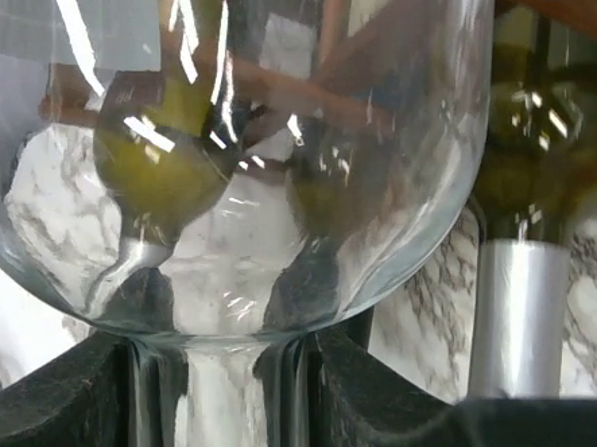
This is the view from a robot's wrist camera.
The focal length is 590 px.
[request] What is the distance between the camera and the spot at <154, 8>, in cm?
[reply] 8.7 cm
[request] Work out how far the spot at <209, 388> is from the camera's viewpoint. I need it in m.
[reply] 0.103 m
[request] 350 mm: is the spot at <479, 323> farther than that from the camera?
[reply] no
